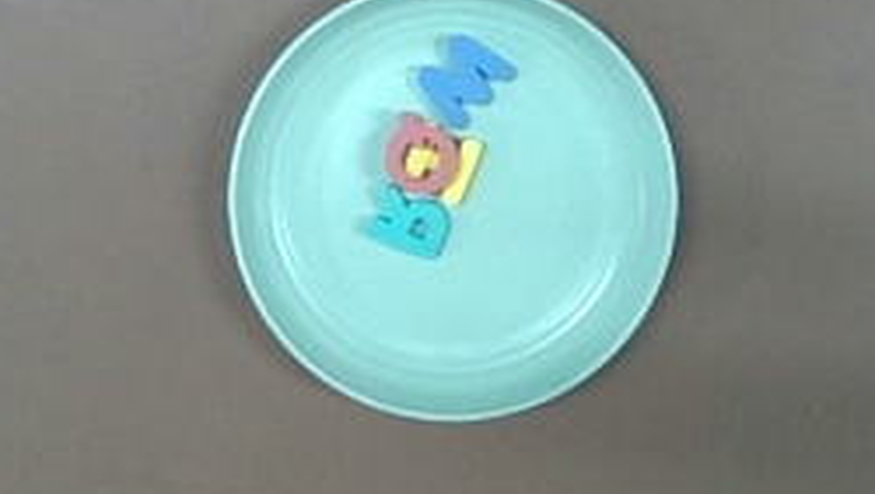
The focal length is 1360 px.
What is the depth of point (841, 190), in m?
0.622
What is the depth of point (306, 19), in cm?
62.5
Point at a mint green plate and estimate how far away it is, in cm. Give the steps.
Position in the image: (484, 327)
Endpoints: (229, 197), (677, 197)
Size in pixels = 677 - 229 = 448 px
Real size ~ 20.0 cm
Distance = focal length * real size / size in pixels = 1360 * 20.0 / 448 = 60.7 cm
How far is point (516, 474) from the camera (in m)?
0.639
